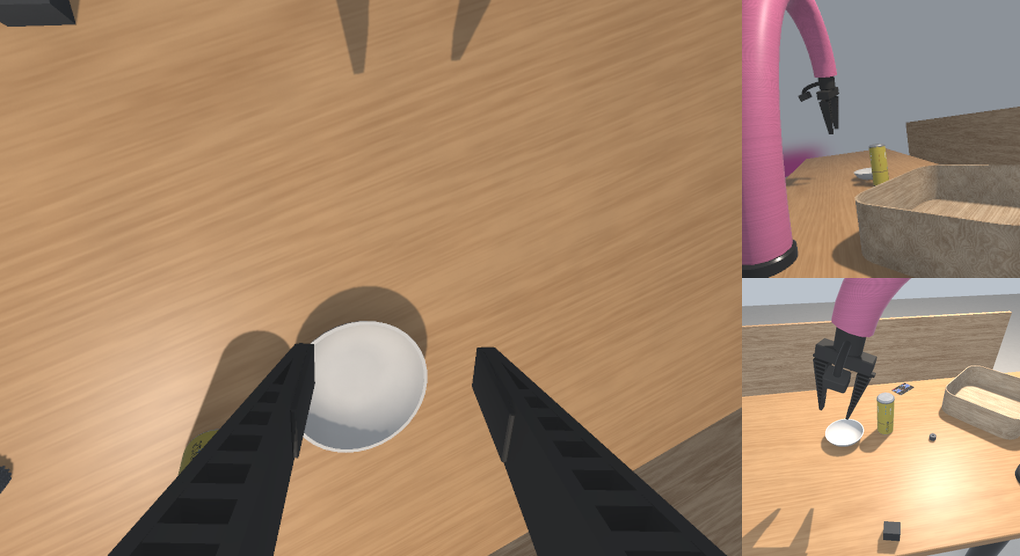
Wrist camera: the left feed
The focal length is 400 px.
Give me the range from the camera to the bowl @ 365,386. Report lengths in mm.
The depth is 359 millimetres.
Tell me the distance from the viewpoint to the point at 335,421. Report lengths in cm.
Close to 35.3 centimetres.
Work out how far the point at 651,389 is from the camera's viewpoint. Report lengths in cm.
47.3 centimetres from the camera.
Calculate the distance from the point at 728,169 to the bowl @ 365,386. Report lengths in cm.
About 43.9 centimetres apart.
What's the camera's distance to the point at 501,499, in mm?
About 451 millimetres from the camera.
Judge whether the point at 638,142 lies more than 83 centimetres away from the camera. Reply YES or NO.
NO
